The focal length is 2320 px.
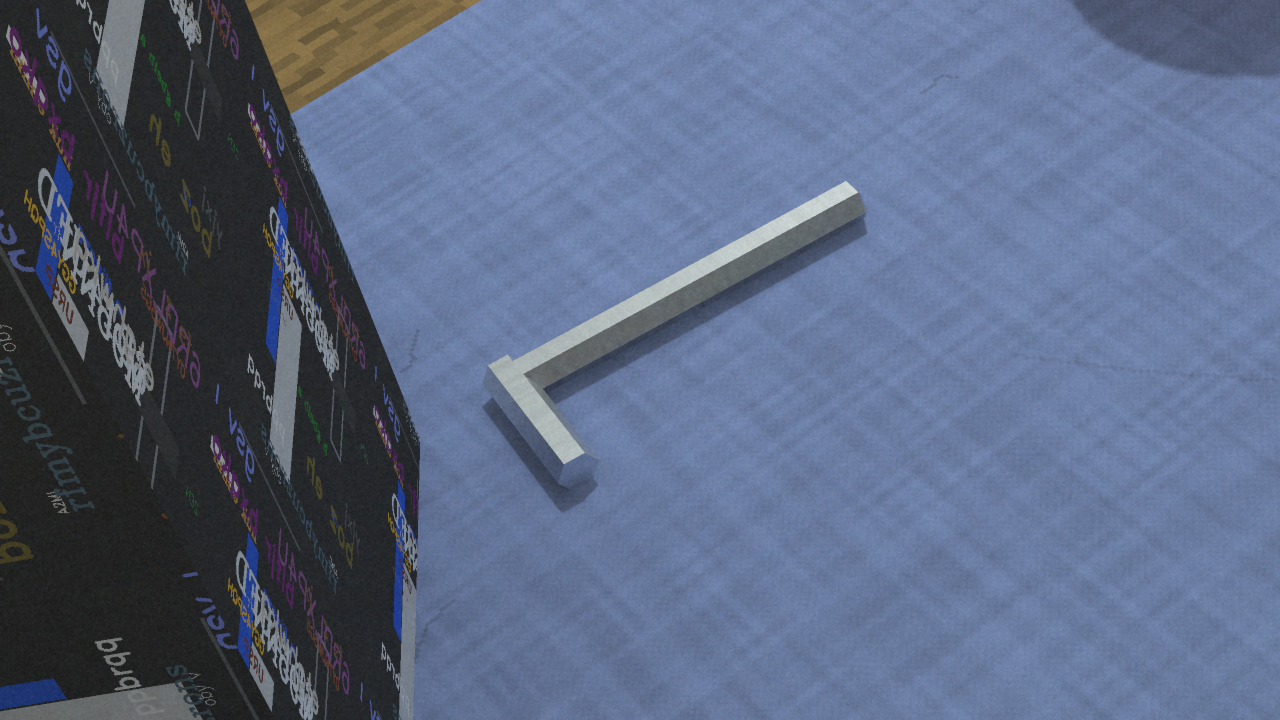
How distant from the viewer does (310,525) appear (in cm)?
28.4

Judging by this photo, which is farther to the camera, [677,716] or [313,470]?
[677,716]

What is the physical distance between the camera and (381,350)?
340 millimetres

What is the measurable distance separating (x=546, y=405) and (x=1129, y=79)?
11.4 cm

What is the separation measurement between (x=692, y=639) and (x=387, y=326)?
86mm

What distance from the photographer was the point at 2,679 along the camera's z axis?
0.813 ft

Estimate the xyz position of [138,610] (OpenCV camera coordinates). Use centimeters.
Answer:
(-5.2, 2.6, 24.0)

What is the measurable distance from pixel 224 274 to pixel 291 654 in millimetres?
44

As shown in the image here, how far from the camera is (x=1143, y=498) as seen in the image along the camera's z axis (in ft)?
1.057

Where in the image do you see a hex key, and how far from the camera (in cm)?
(646,319), 35.9 cm

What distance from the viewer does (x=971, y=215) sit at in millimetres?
368

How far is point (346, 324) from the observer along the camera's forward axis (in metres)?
0.321

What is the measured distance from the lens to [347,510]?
303mm

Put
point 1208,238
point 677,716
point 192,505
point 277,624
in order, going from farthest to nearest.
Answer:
point 1208,238 → point 677,716 → point 277,624 → point 192,505

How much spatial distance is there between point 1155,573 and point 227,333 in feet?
0.429

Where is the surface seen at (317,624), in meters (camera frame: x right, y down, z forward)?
(-0.039, 0.032, 0.279)

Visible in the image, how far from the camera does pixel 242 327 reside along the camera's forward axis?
26.9cm

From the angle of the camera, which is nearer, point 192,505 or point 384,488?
point 192,505
